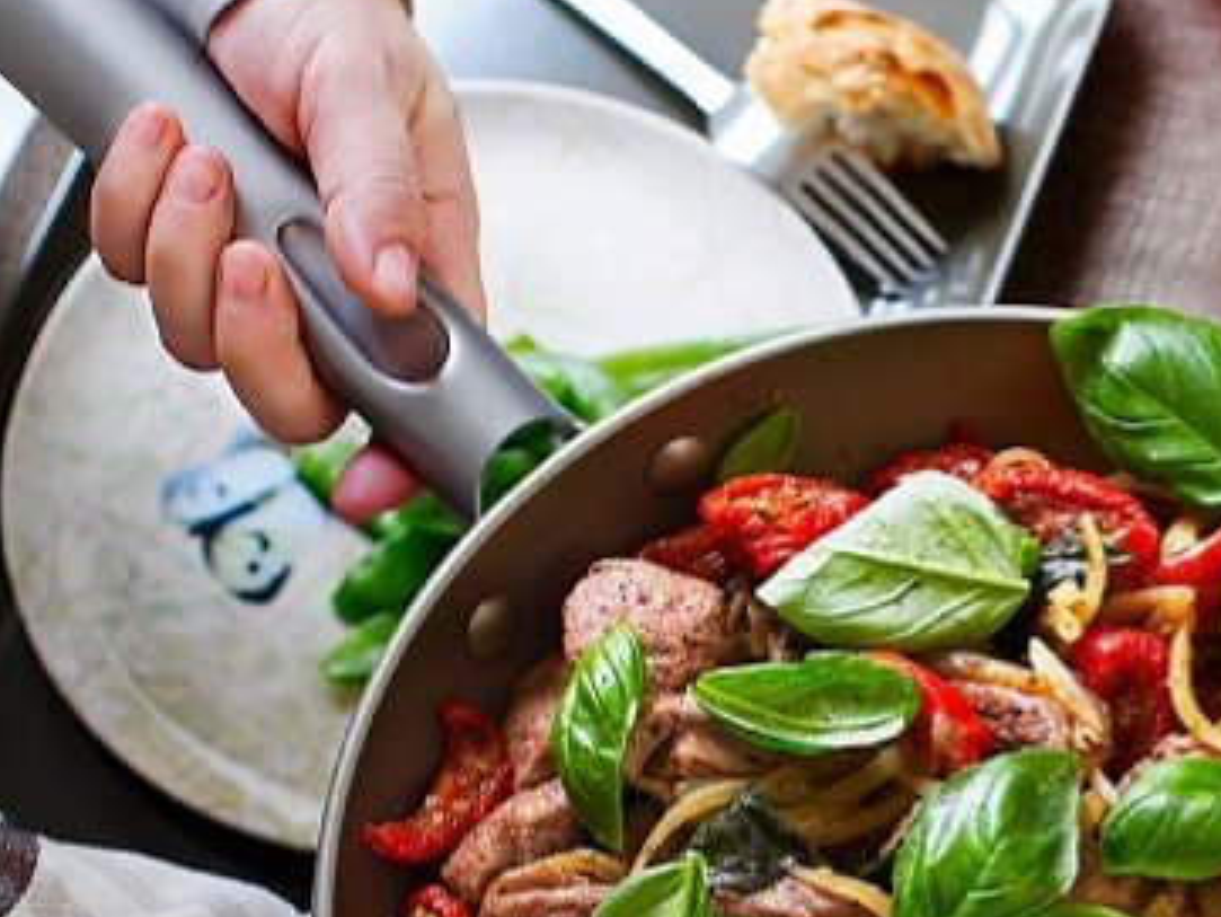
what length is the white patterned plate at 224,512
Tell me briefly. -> 0.23 m.
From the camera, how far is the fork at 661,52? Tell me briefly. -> I'd say 1.33 m.
